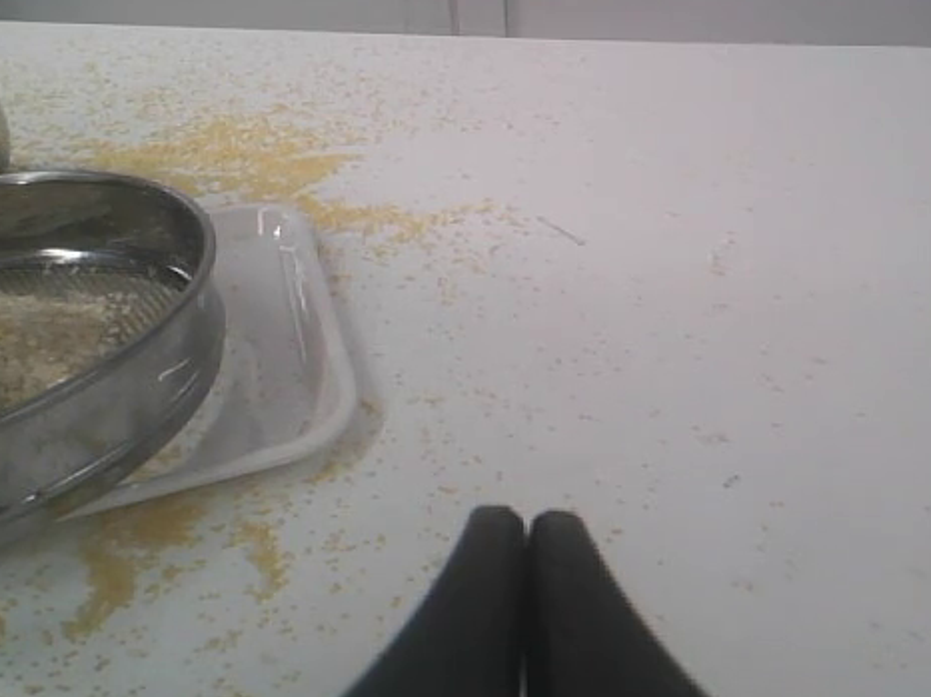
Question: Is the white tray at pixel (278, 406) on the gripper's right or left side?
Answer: left

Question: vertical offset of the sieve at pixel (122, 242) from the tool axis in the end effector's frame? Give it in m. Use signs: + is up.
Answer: -0.053

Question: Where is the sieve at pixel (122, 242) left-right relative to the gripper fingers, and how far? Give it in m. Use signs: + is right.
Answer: -0.178

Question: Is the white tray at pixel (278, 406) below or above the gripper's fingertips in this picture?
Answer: above

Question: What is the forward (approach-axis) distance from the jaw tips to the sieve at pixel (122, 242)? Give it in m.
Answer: 0.332

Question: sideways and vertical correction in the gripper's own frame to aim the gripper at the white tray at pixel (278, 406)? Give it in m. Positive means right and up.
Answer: -0.095, -0.097

